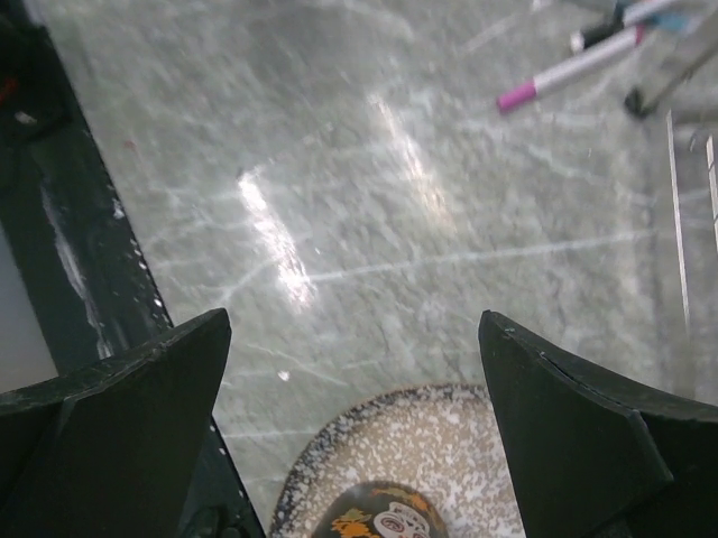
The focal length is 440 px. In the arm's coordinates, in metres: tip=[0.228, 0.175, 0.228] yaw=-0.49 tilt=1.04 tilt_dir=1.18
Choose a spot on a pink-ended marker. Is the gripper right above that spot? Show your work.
Pink-ended marker: at (626, 39)
Where the gripper would land: (404, 329)
Error right in the image ≈ 0.182 m
Error up in the image ≈ 0.231 m
Image right, in the arm's axes = (cos(yaw), sin(yaw)) = (cos(-0.49), sin(-0.49)) = (0.882, -0.471)
Image up, in the arm's axes = (-sin(yaw), cos(yaw)) = (0.471, 0.882)
Move = error right * image right + error up * image up = 0.182 * (0.882, -0.471) + 0.231 * (0.471, 0.882) = (0.269, 0.118) m
Goal = tip + move = (0.228, 0.175) + (0.269, 0.118) = (0.497, 0.293) m
Distance to move = sqrt(0.269^2 + 0.118^2) = 0.294 m
Lined up (within 0.02 m)? 0.294 >= 0.02, so no
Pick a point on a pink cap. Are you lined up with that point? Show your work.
Pink cap: at (514, 98)
Where the gripper would land: (404, 329)
Error right in the image ≈ 0.093 m
Error up in the image ≈ 0.187 m
Image right, in the arm's axes = (cos(yaw), sin(yaw)) = (cos(-0.49), sin(-0.49)) = (0.882, -0.471)
Image up, in the arm's axes = (-sin(yaw), cos(yaw)) = (0.471, 0.882)
Move = error right * image right + error up * image up = 0.093 * (0.882, -0.471) + 0.187 * (0.471, 0.882) = (0.170, 0.121) m
Goal = tip + move = (0.228, 0.175) + (0.170, 0.121) = (0.398, 0.296) m
Distance to move = sqrt(0.170^2 + 0.121^2) = 0.209 m
Lined up (within 0.02 m)? 0.209 >= 0.02, so no
